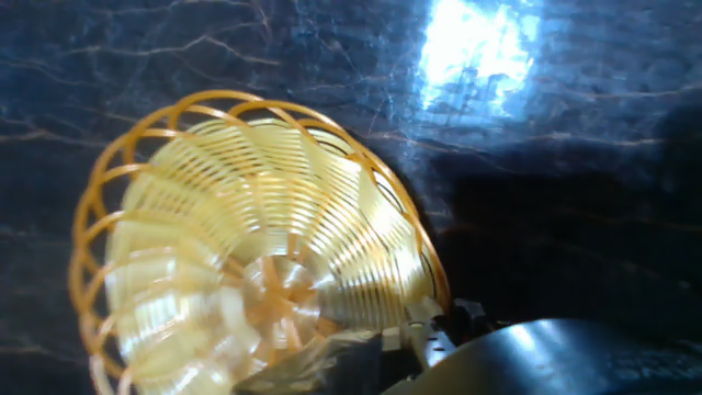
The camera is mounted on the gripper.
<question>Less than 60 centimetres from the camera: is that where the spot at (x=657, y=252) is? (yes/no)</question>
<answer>yes</answer>
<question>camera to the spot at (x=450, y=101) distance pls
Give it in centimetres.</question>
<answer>around 25.1 centimetres</answer>
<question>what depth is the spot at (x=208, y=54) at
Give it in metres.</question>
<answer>around 0.270 metres</answer>
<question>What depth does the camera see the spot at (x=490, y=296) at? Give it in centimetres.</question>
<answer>around 26.8 centimetres</answer>
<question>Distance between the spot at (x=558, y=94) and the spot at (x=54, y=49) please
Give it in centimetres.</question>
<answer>around 28.0 centimetres</answer>
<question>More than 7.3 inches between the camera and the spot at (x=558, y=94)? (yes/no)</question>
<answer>yes</answer>
